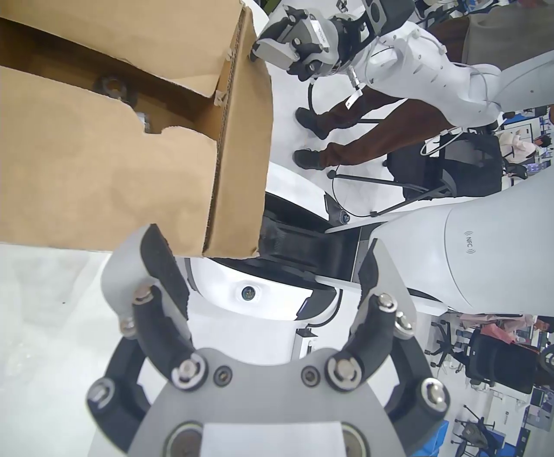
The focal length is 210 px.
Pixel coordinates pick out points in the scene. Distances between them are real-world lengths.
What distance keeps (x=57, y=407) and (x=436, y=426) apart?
16.85 inches

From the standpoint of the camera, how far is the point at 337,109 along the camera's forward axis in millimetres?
1163

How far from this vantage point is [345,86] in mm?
1501

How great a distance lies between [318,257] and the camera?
0.839 m

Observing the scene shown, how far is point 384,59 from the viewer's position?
31.3 centimetres

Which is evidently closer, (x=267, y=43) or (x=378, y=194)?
(x=267, y=43)

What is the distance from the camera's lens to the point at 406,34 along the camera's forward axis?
0.951 feet

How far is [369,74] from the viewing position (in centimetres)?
32.8

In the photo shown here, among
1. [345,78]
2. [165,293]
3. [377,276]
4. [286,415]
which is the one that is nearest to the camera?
[286,415]

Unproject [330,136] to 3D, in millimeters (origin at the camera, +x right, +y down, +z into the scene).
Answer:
(427, -639, 1406)

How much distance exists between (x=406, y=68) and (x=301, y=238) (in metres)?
0.605

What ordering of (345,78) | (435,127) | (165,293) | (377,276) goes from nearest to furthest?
(165,293)
(377,276)
(435,127)
(345,78)

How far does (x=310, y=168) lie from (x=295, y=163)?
0.105 meters

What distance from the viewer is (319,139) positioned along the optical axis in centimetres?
136.9

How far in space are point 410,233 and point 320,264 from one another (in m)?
0.440

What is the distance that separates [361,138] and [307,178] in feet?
1.240

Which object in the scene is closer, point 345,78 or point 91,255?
point 91,255

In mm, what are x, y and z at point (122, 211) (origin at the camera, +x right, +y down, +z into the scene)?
(-117, -15, 161)

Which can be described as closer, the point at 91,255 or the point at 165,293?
the point at 165,293

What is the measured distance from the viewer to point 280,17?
0.686ft

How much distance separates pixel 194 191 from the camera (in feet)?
0.634

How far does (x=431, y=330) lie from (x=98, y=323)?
338.3 centimetres

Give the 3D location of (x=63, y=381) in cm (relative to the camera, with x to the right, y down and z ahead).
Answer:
(-27.7, 20.4, 25.0)
